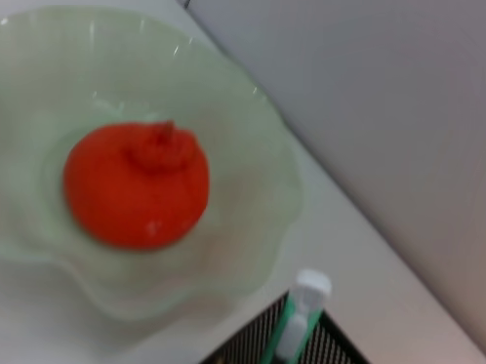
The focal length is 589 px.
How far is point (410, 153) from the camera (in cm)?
41.3
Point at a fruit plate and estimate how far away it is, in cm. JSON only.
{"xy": [4, 51], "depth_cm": 36.0}
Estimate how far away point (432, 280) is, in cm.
43.8
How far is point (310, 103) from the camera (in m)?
0.459
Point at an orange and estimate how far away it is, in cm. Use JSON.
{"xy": [137, 183], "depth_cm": 33.6}
